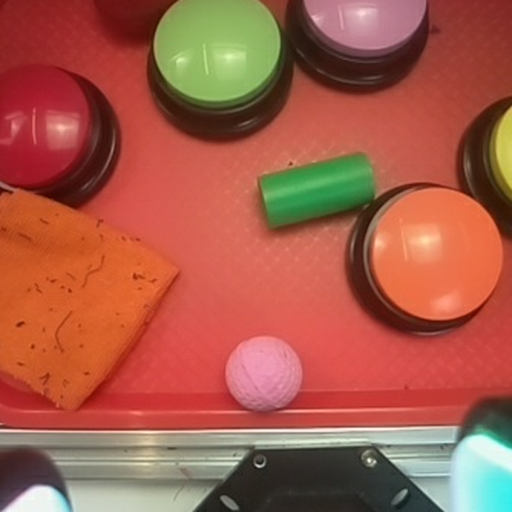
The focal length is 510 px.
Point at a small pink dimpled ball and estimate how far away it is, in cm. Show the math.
Pixel: (264, 371)
Edges: (224, 374), (302, 374)
Size in pixels = 302 - 224 = 78 px
Physical size ≈ 4.0 cm
Distance from the camera = focal length * physical size / size in pixels = 510 * 4.0 / 78 = 26.2 cm
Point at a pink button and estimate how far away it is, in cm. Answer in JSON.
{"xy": [362, 0], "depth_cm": 27.0}
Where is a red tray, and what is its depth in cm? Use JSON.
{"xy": [460, 77], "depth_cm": 29.9}
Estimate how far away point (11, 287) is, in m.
0.268
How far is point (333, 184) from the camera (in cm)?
26.9
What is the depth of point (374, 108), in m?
0.297
